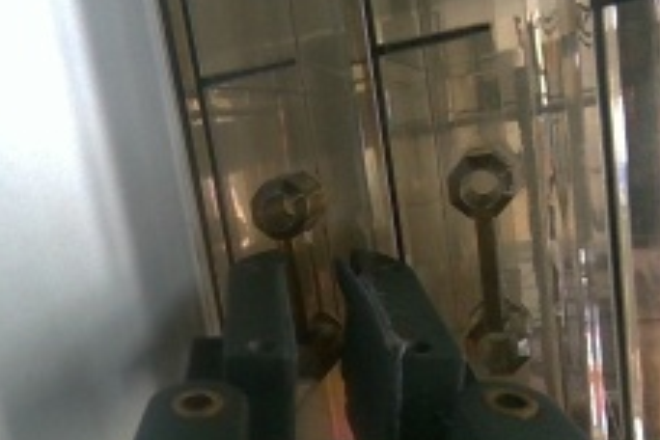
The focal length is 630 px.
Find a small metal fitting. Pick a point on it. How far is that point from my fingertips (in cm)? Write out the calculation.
Where the fingertips would meet: at (309, 305), depth ≈ 11.2 cm
Small metal fitting: at (288, 201), depth ≈ 8.7 cm
Forward = object depth - fingertip depth = 8.7 - 11.2 = -2.5 cm
Right of the fingertips ≈ -0.5 cm
Down from the fingertips ≈ -1.6 cm
Distance = √(forward² + right² + down²) = √((-2.5)² + (-0.5)² + (-1.6)²) = 3.0 cm
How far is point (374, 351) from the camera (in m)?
0.076
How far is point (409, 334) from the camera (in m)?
0.072
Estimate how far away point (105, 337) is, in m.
0.096
